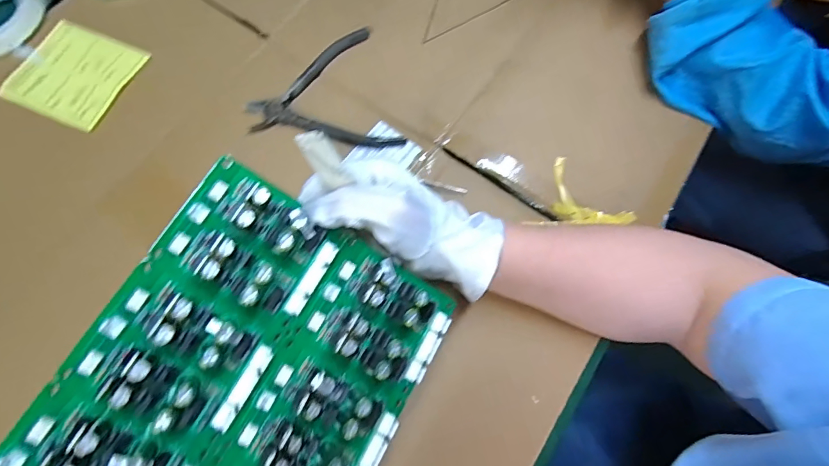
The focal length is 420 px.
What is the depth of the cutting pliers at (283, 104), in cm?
40.0
